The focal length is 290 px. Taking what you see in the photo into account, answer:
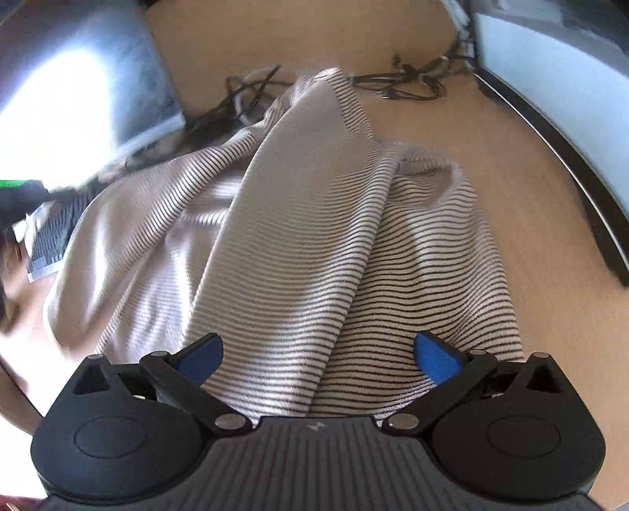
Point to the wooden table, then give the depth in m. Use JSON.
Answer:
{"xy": [511, 165], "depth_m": 0.209}

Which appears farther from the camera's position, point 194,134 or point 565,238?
point 194,134

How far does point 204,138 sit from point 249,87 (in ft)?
0.43

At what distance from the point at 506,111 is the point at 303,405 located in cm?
37.3

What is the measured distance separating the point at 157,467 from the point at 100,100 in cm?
42.5

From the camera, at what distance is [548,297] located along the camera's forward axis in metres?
0.14

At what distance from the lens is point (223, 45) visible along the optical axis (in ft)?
1.21

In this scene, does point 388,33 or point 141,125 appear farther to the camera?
point 388,33

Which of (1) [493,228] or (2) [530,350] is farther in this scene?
(1) [493,228]

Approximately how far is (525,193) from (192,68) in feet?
1.76

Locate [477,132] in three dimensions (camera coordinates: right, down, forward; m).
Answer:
(0.167, -0.144, 0.252)

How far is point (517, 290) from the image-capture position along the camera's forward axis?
14.7cm

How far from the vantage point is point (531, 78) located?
18.2cm

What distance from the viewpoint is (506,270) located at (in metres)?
0.16

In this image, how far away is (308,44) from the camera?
1.205ft

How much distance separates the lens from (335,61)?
0.39 metres

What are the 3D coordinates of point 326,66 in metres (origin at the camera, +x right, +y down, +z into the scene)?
(0.014, -0.329, 0.396)

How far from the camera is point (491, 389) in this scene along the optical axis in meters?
0.07
